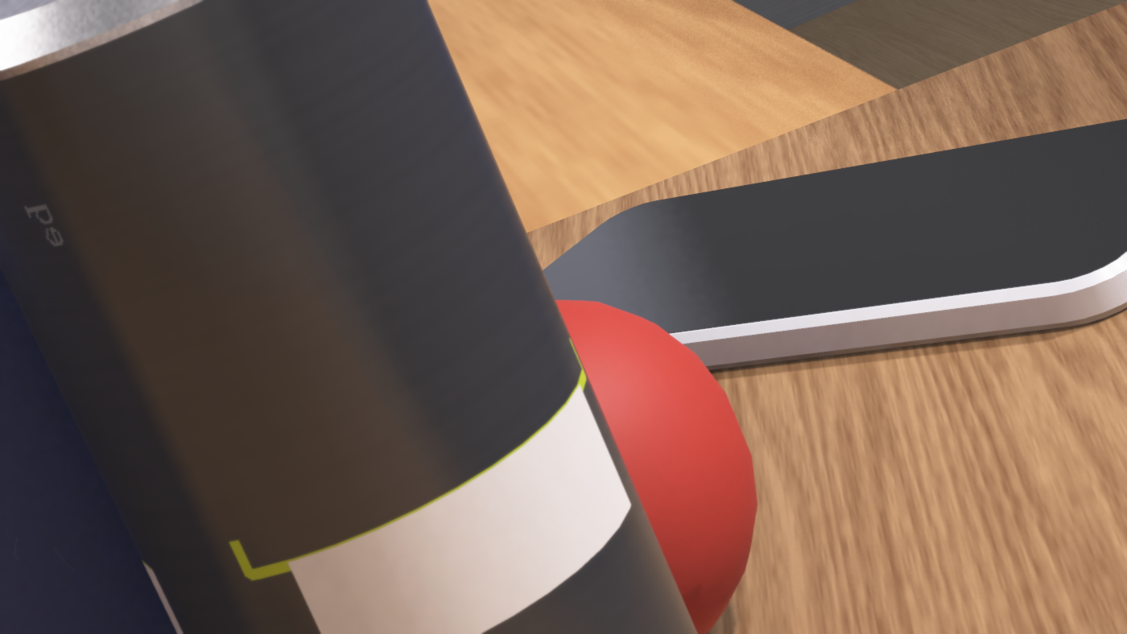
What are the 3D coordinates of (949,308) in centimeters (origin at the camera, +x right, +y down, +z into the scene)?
(6.5, -0.1, 49.7)

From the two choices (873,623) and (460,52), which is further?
(460,52)

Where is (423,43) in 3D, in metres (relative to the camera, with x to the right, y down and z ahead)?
(-0.014, -0.028, 0.305)

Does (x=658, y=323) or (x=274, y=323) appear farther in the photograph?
(x=658, y=323)

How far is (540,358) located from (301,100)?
0.040 meters

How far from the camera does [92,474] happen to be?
1.144 ft

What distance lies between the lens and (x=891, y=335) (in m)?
0.507

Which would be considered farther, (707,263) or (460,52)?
(460,52)

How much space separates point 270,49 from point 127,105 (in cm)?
1.5

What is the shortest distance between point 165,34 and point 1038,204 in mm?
269

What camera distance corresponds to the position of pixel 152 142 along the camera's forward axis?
0.288 m

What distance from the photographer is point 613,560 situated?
1.036 ft

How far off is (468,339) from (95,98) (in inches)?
1.80

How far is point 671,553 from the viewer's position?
39.8cm

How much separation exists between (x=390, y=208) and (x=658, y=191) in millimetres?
373

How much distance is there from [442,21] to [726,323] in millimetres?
468

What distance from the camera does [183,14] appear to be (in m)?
0.285

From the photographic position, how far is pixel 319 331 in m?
0.295

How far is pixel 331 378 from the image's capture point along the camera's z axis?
296 mm

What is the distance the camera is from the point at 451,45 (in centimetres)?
93.8

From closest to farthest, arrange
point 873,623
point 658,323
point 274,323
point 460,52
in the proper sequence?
1. point 274,323
2. point 873,623
3. point 658,323
4. point 460,52

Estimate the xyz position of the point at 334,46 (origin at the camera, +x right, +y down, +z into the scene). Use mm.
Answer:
(-23, -27, 293)

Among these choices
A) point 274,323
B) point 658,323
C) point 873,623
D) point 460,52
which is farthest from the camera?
point 460,52
